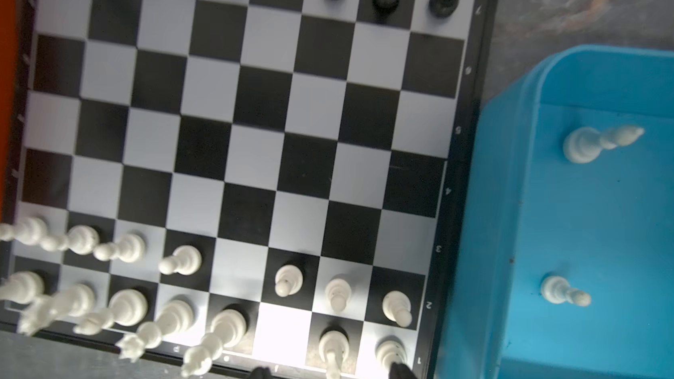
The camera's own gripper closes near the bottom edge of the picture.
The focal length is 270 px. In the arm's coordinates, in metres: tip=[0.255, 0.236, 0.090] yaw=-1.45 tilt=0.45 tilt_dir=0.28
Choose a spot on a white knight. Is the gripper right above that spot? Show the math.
White knight: at (333, 347)
Going straight down, the gripper lands at: (335, 311)
Offset right in the picture ≈ -0.001 m
Offset up in the picture ≈ -0.014 m
Picture right, in the arm's axes = (cos(yaw), sin(yaw)) = (cos(-1.45), sin(-1.45)) = (0.121, -0.993)
Picture up, in the arm's axes = (-sin(yaw), cos(yaw)) = (0.993, 0.121)
Move = offset right × picture right + offset up × picture up = -0.001 × (0.121, -0.993) + (-0.014) × (0.993, 0.121) = (-0.014, -0.001) m
Goal = tip + move = (0.255, 0.236) + (-0.014, -0.001) = (0.241, 0.235) m
Distance to move = √((-0.014)² + (-0.001)²) = 0.014 m
Lined up (within 0.02 m)? 0.014 < 0.02, so yes
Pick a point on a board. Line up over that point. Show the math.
Board: at (245, 130)
Going straight down, the gripper lands at: (335, 311)
Offset right in the picture ≈ -0.052 m
Offset up in the picture ≈ 0.101 m
Picture right, in the arm's axes = (cos(yaw), sin(yaw)) = (cos(-1.45), sin(-1.45)) = (0.121, -0.993)
Picture up, in the arm's axes = (-sin(yaw), cos(yaw)) = (0.993, 0.121)
Move = offset right × picture right + offset up × picture up = -0.052 × (0.121, -0.993) + 0.101 × (0.993, 0.121) = (0.094, 0.064) m
Goal = tip + move = (0.255, 0.236) + (0.094, 0.064) = (0.349, 0.300) m
Distance to move = √(0.094² + 0.064²) = 0.114 m
Lined up before moving (within 0.02 m)? 0.114 ≥ 0.02, so no
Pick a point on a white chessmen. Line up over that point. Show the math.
White chessmen: at (180, 260)
Going straight down, the gripper lands at: (335, 311)
Offset right in the picture ≈ -0.087 m
Offset up in the picture ≈ 0.031 m
Picture right, in the arm's axes = (cos(yaw), sin(yaw)) = (cos(-1.45), sin(-1.45)) = (0.121, -0.993)
Picture up, in the arm's axes = (-sin(yaw), cos(yaw)) = (0.993, 0.121)
Move = offset right × picture right + offset up × picture up = -0.087 × (0.121, -0.993) + 0.031 × (0.993, 0.121) = (0.020, 0.090) m
Goal = tip + move = (0.255, 0.236) + (0.020, 0.090) = (0.275, 0.326) m
Distance to move = √(0.020² + 0.090²) = 0.092 m
Lined up before moving (within 0.02 m)? 0.092 ≥ 0.02, so no
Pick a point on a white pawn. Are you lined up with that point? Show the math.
White pawn: at (564, 290)
Going straight down, the gripper lands at: (335, 311)
Offset right in the picture ≈ 0.136 m
Offset up in the picture ≈ 0.012 m
Picture right, in the arm's axes = (cos(yaw), sin(yaw)) = (cos(-1.45), sin(-1.45)) = (0.121, -0.993)
Picture up, in the arm's axes = (-sin(yaw), cos(yaw)) = (0.993, 0.121)
Move = offset right × picture right + offset up × picture up = 0.136 × (0.121, -0.993) + 0.012 × (0.993, 0.121) = (0.028, -0.134) m
Goal = tip + move = (0.255, 0.236) + (0.028, -0.134) = (0.283, 0.102) m
Distance to move = √(0.028² + (-0.134)²) = 0.137 m
Lined up (within 0.02 m)? 0.137 ≥ 0.02, so no
